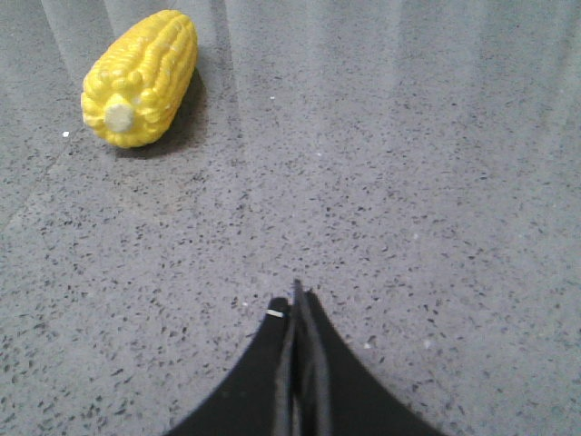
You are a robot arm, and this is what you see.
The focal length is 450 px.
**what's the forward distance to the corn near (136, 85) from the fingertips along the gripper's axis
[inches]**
5.4 in

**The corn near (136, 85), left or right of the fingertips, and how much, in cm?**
left 8.1 cm

